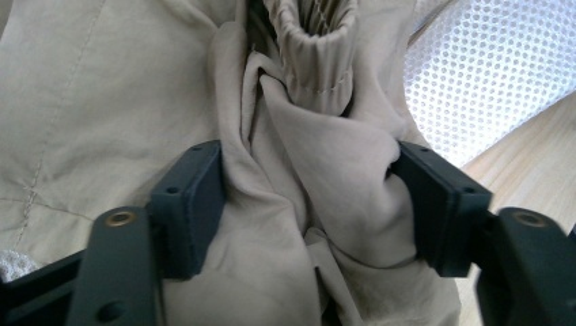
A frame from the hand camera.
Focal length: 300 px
What's the depth of the beige garment at (101, 102) in this frame?
Answer:
11.2 cm
checking depth order, the surface at (169, 110) or the surface at (526, 40) nearer the camera?
Answer:
the surface at (169, 110)
Which sits further from the lens, the surface at (465, 94) or the surface at (23, 144)?
Answer:
the surface at (465, 94)
Determine the distance from the surface at (203, 106) to the surface at (465, 94).
Answer:
13.1 cm
